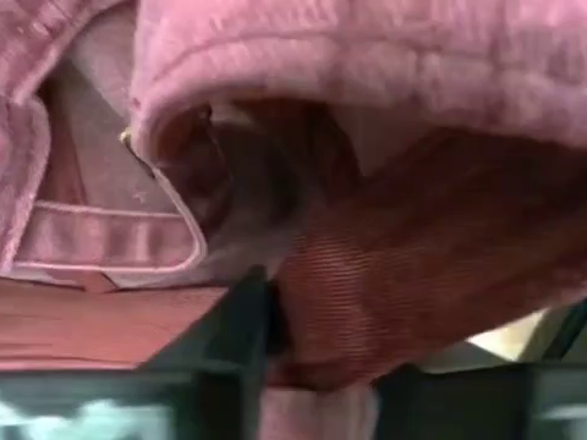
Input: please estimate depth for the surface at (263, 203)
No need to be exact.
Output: around 0.11 m
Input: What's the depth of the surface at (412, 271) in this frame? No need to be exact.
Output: around 0.07 m
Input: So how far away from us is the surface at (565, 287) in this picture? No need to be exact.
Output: around 0.07 m
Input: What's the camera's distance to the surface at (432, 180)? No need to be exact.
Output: around 0.07 m
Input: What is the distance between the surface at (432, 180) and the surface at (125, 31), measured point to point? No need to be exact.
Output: around 0.08 m
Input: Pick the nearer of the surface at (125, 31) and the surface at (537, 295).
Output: the surface at (537, 295)
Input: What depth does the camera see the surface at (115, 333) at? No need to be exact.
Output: around 0.13 m
